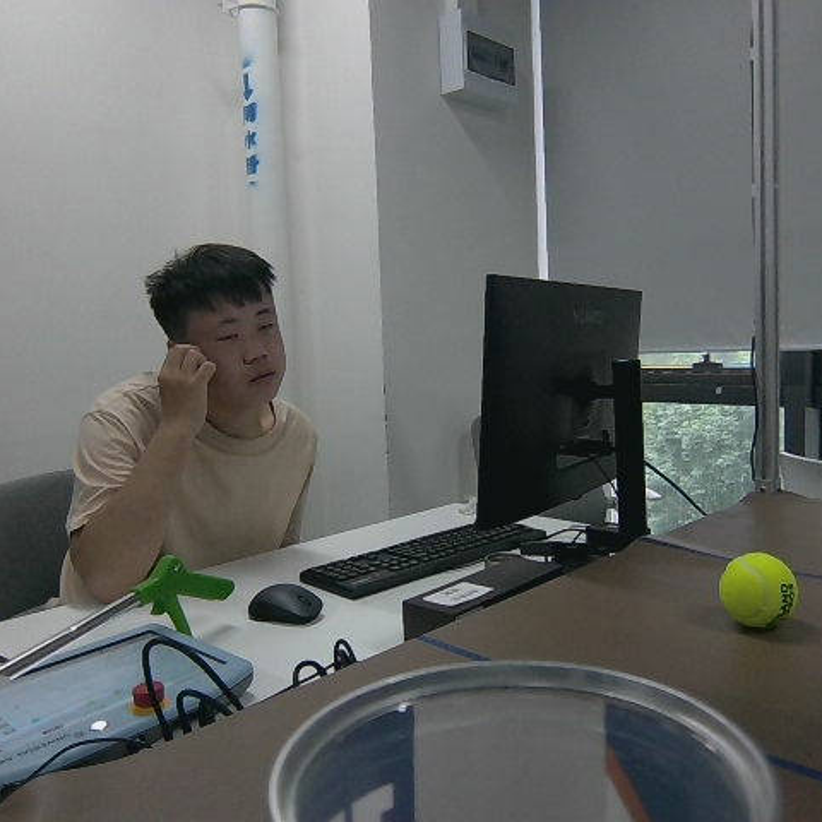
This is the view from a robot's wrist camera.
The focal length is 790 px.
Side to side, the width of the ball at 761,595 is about 66 mm.
